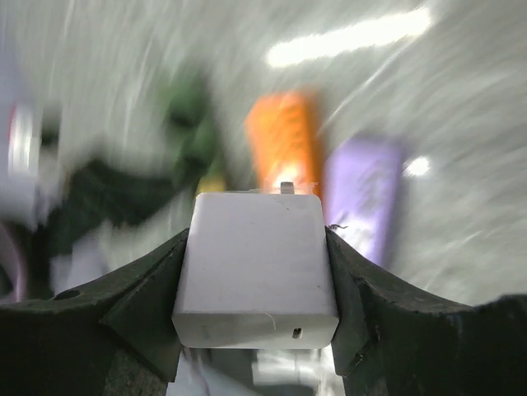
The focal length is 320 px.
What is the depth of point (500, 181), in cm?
22.1
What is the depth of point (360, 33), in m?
0.235
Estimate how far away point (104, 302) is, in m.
0.068
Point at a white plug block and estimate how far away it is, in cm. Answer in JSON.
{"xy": [255, 289], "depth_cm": 10.6}
